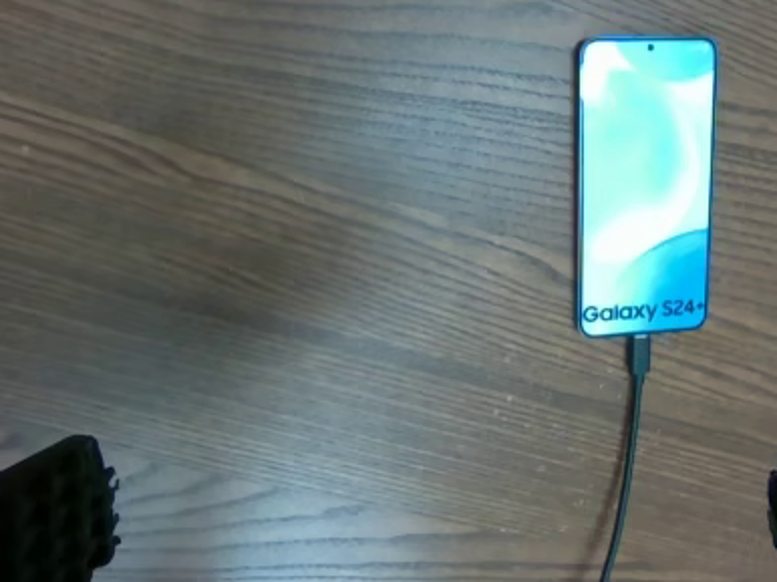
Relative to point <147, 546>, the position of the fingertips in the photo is higher.
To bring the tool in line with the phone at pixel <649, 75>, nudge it right.
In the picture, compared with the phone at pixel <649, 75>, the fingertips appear lower.
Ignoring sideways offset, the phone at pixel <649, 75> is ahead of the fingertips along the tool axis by 268 millimeters.
